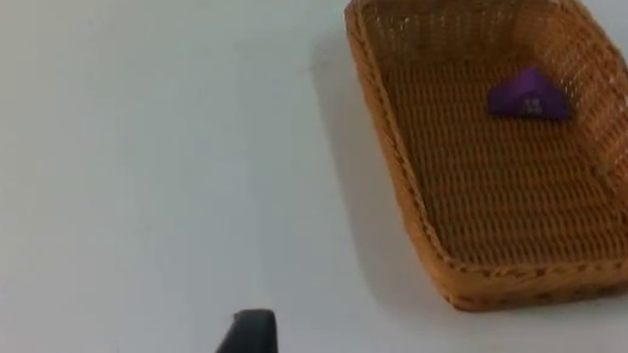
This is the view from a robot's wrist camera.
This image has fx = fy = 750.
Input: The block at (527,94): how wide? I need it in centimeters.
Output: 4.0
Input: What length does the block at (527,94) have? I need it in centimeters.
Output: 5.8
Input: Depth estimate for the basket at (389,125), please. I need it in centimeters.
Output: 51.8
